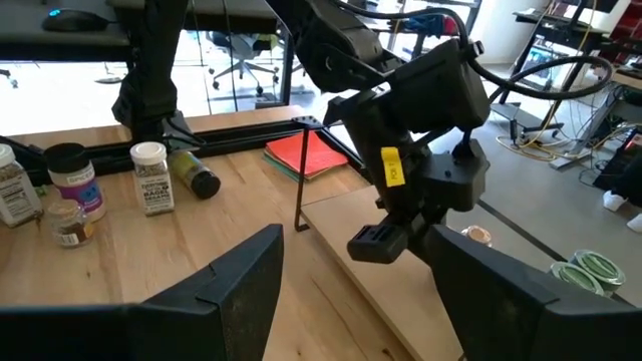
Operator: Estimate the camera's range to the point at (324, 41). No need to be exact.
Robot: 30 centimeters
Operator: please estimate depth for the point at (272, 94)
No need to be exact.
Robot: 298 centimeters
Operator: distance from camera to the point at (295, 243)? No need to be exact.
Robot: 50 centimeters
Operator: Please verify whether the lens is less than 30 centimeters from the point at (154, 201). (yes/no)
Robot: no
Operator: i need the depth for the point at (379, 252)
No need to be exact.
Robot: 29 centimeters
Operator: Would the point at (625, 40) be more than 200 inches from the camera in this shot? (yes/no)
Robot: no
